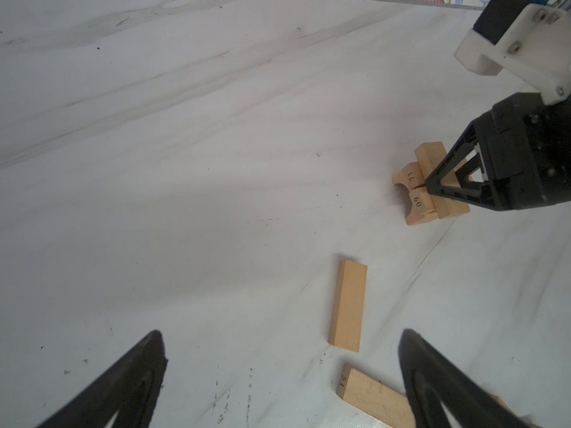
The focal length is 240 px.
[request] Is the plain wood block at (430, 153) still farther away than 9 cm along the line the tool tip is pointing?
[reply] Yes.
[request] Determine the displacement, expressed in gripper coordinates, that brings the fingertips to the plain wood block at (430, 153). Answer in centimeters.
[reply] Right: 15.5 cm; up: 2.3 cm; forward: 18.2 cm.
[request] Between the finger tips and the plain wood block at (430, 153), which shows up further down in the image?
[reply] The finger tips.
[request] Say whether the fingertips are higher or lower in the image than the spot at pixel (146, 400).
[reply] Higher.
